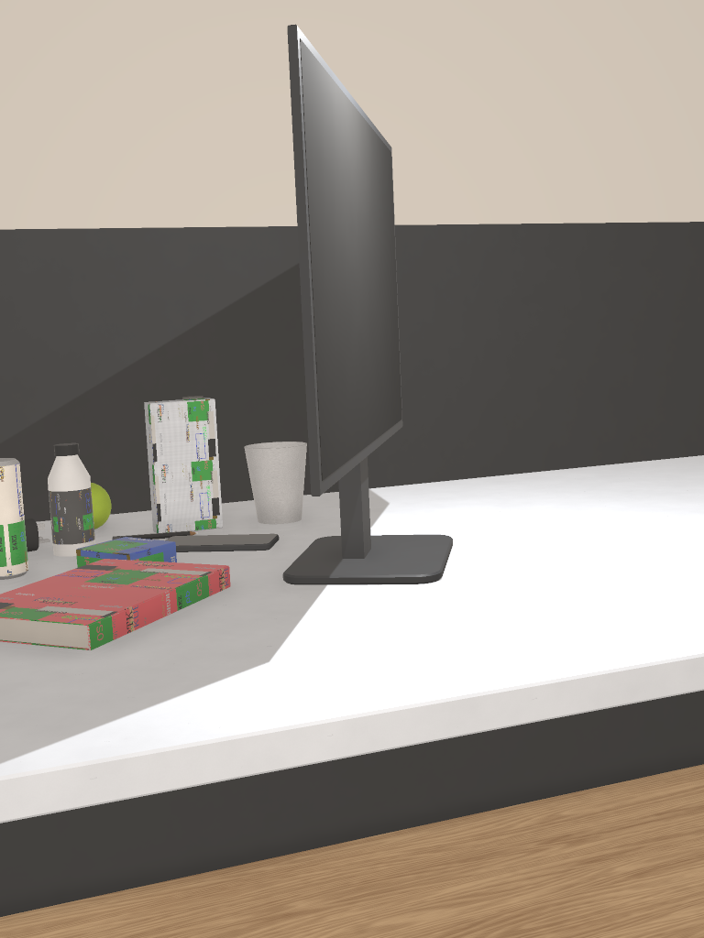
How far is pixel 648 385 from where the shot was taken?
214.4 cm

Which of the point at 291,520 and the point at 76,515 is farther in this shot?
the point at 291,520

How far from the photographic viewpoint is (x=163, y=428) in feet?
4.74

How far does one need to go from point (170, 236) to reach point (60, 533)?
649 millimetres

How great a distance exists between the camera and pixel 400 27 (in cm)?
398.2

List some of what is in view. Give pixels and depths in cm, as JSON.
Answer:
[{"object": "box", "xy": [183, 464], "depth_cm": 146.1}, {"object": "book", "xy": [104, 601], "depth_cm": 100.5}]

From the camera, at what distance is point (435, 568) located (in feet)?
3.73

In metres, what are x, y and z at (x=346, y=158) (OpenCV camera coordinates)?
(-0.006, -0.310, 1.081)

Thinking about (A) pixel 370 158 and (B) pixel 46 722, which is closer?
(B) pixel 46 722

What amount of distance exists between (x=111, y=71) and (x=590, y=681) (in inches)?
144.35

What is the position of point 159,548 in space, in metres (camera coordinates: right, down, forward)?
(-0.221, 0.091, 1.244)

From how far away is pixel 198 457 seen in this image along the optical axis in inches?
57.79

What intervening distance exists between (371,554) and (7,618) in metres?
0.42

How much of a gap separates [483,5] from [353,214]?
10.680 feet

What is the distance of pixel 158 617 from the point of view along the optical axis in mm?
1018

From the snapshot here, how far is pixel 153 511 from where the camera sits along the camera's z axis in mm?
1475

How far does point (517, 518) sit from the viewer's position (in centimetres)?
146.3

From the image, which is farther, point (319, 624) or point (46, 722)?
point (319, 624)
